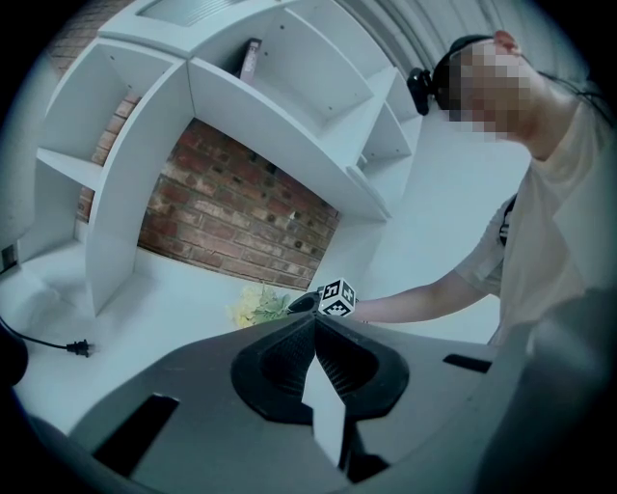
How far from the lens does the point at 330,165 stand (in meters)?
0.32

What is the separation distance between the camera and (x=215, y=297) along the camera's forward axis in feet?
1.35

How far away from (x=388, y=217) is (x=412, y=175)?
2.028ft

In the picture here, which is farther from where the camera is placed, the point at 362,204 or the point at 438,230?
the point at 438,230

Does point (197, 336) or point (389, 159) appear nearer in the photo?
point (197, 336)

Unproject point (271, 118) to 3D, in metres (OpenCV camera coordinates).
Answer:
(-0.074, -0.251, 0.226)

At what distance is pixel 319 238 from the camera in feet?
2.38

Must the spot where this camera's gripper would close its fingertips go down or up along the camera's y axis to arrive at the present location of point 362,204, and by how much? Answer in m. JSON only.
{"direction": "up", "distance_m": 0.195}

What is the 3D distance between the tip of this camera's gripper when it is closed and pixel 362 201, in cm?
41.9

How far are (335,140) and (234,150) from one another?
13.31 inches

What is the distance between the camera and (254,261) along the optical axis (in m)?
0.58

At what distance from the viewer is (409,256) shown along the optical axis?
68.9 centimetres

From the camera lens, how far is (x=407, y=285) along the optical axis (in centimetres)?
65.2

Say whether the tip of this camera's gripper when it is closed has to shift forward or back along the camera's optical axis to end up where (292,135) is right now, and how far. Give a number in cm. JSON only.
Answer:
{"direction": "forward", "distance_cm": 15.3}

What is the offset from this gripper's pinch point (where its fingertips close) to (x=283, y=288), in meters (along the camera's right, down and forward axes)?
(-0.120, 0.133, 0.513)

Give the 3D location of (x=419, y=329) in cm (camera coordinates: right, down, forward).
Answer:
(51.4, 38.9, 52.4)

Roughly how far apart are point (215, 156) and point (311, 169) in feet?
1.09

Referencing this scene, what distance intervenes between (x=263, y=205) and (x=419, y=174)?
3.161 feet

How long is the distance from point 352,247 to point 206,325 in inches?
22.25

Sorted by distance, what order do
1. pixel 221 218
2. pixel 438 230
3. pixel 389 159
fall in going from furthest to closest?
pixel 438 230 → pixel 389 159 → pixel 221 218

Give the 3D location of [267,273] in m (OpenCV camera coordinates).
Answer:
(-0.184, 0.122, 0.622)

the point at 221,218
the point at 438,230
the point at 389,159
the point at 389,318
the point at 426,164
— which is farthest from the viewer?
the point at 426,164

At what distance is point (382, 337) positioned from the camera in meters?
0.07

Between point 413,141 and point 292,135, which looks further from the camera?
point 413,141

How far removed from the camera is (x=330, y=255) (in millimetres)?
661

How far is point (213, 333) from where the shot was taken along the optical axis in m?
0.30

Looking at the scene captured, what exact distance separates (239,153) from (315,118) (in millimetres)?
327
